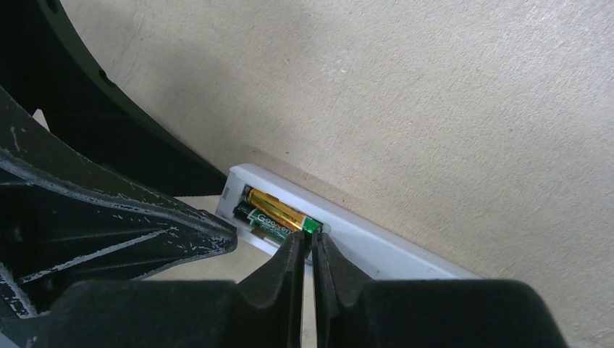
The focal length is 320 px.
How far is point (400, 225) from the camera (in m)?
0.164
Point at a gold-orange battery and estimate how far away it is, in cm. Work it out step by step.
Pixel: (288, 217)
Opposite edges: (247, 193), (315, 232)
Size in the image = sqrt((315 - 247)^2 + (232 - 193)^2) = 78 px
Actual size ≈ 4.1 cm
Distance = focal length * actual size / size in the image = 320 * 4.1 / 78 = 16.8 cm
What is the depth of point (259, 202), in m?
0.163
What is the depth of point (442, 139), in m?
0.150
